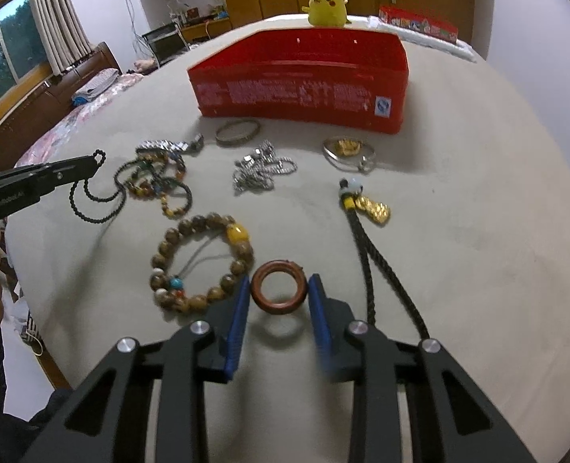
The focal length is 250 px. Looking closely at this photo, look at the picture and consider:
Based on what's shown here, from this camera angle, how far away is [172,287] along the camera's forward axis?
14.3cm

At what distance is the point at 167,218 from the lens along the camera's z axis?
0.185m

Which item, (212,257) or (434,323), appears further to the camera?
(212,257)

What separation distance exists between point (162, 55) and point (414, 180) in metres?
2.916

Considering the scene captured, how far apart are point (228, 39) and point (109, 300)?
0.814 m

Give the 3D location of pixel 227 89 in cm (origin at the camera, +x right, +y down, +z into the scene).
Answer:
(-6.4, -15.9, 23.6)

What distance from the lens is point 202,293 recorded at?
0.145m

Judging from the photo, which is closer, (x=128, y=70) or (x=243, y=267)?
(x=243, y=267)

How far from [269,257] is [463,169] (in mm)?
196

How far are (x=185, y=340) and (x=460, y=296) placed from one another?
153 millimetres

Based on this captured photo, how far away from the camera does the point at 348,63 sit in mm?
340

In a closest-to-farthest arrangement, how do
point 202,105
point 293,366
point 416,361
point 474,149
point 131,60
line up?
point 416,361 < point 293,366 < point 474,149 < point 202,105 < point 131,60

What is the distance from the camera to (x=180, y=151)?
0.238 m

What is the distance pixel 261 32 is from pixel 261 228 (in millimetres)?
399

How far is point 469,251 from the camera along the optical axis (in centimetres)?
13.8

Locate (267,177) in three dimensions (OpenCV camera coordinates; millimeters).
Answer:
(-13, -43, 192)

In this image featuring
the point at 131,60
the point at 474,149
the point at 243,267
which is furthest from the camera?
the point at 131,60

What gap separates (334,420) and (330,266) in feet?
0.299

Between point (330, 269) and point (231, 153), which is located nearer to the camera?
point (330, 269)

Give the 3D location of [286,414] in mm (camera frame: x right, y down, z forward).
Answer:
(1, 95, 101)

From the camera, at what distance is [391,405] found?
0.149 ft

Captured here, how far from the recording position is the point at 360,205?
0.551 ft

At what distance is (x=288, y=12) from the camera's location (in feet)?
5.096
